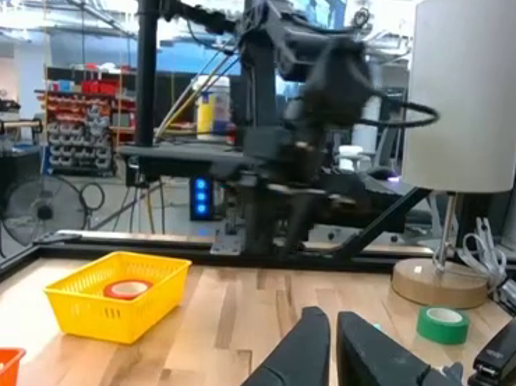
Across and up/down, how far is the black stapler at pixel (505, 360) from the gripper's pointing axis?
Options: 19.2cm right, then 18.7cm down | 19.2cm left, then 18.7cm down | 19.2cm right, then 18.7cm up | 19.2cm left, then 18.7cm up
19.2cm right, then 18.7cm down
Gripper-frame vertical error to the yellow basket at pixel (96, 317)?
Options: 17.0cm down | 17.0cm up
17.0cm down
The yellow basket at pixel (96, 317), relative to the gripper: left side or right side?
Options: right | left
left
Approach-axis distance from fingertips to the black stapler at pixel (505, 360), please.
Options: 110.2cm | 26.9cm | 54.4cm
26.9cm
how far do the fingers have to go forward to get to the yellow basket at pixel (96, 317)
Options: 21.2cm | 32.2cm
32.2cm
